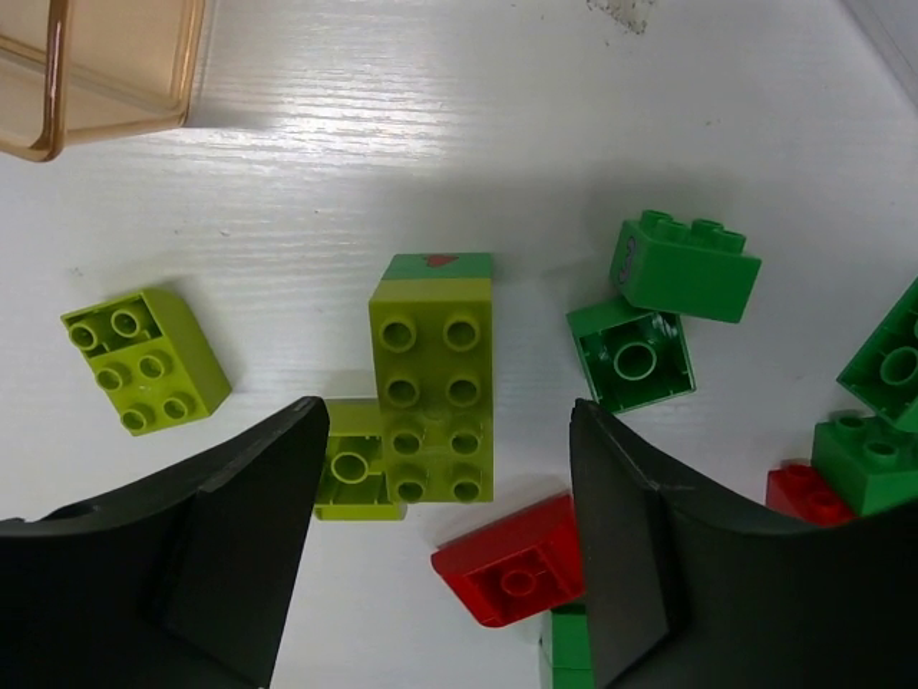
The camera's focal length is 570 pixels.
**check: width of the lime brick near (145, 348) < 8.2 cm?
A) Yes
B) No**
A

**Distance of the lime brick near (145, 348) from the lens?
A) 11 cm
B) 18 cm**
B

